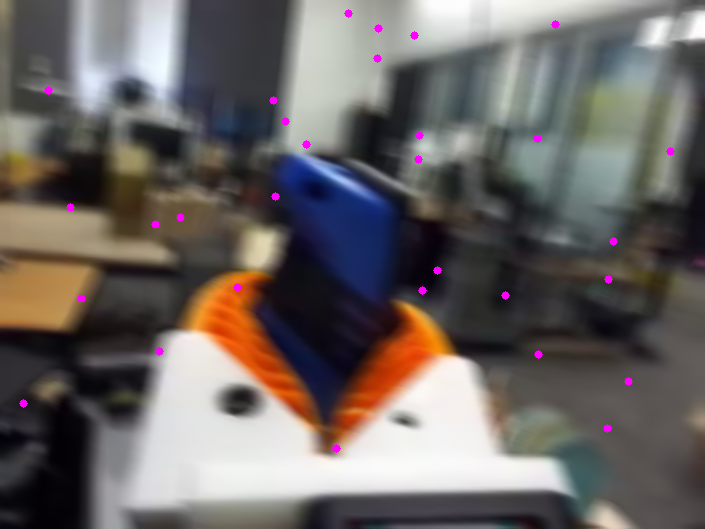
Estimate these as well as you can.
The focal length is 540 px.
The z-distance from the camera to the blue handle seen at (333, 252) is 0.17m.
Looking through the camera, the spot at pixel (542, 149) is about 6.15m away.
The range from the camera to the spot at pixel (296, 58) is 6.80m.
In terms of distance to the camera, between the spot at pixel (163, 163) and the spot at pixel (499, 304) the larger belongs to the spot at pixel (163, 163).
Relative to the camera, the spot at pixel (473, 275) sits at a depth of 4.35m.
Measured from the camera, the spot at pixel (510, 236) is 4.57m away.
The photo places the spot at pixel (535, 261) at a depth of 4.41m.
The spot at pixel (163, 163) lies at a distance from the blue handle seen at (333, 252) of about 6.12m.
